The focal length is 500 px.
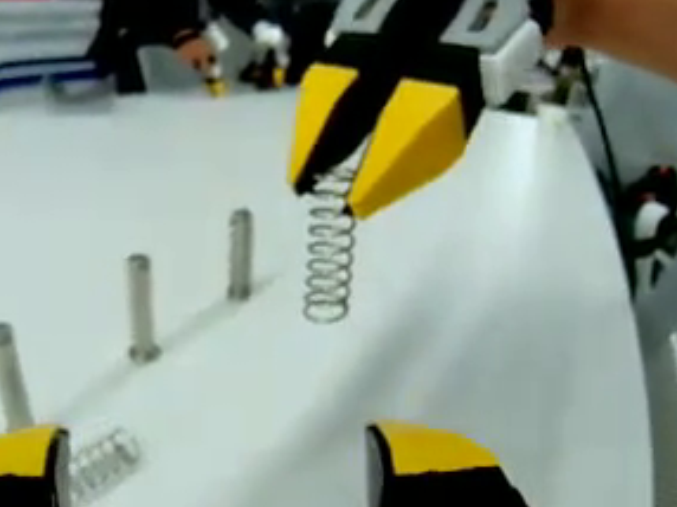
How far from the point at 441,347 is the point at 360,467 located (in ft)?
0.370

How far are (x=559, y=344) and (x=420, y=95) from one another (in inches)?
9.00

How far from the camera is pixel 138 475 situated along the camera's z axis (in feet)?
0.583

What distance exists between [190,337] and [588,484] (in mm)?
226

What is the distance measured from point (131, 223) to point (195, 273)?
0.374 feet

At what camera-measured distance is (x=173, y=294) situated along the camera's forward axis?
0.314 meters

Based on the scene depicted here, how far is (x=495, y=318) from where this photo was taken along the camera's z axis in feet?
1.094

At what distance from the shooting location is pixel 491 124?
4.145 feet

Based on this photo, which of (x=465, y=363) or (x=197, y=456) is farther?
(x=465, y=363)

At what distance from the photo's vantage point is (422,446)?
3.95 inches

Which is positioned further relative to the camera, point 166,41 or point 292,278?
point 166,41

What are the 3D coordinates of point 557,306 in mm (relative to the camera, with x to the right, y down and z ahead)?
(169, 43, 357)

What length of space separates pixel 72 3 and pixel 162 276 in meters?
2.382

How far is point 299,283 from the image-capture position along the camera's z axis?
1.156 ft

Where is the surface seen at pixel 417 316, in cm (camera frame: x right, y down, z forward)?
(5.3, 4.1, 32.9)

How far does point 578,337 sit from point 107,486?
296 mm

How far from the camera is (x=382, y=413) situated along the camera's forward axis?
0.782ft

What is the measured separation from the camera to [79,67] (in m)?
2.171

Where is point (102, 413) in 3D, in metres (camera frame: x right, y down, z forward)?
(-0.103, 0.076, 0.204)

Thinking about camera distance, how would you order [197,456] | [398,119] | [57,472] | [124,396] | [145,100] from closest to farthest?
[57,472]
[398,119]
[197,456]
[124,396]
[145,100]

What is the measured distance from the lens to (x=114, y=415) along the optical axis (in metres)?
0.205

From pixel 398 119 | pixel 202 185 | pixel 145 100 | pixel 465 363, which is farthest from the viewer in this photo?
pixel 145 100

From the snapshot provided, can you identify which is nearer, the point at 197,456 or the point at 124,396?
the point at 197,456
